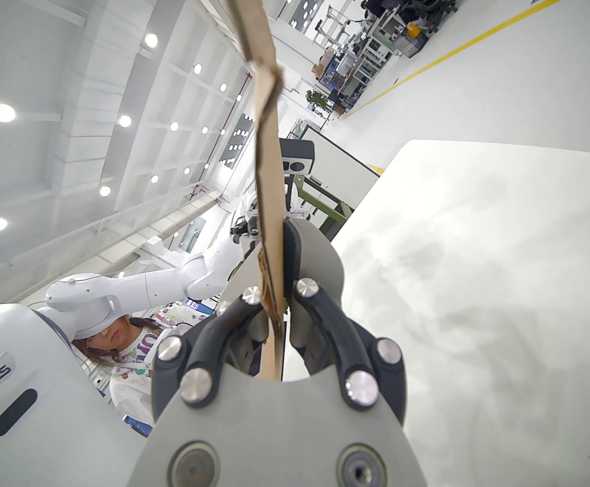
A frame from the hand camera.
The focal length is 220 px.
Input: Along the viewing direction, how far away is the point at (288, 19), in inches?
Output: Approx. 178.2 inches
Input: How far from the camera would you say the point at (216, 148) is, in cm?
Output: Approx. 628.0 centimetres
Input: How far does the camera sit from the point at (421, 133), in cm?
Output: Approx. 164.7 centimetres
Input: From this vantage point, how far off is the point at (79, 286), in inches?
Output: Approx. 18.3 inches
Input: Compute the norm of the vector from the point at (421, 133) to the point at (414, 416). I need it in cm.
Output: Approx. 196.4 centimetres
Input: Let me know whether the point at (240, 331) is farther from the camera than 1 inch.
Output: Yes
